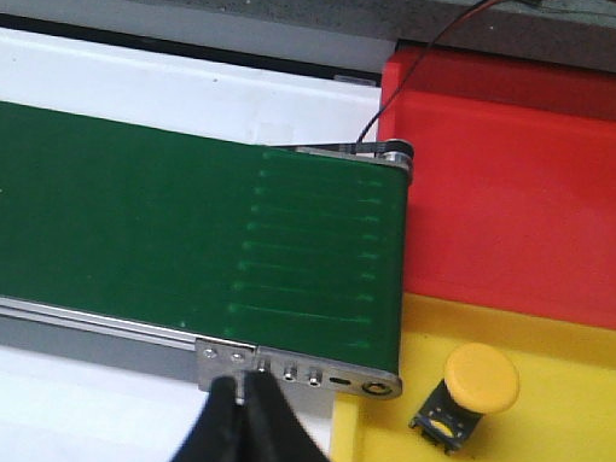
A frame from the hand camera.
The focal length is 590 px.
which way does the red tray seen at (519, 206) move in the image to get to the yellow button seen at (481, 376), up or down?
down
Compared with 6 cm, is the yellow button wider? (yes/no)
no
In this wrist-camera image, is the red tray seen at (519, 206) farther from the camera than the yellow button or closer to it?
farther
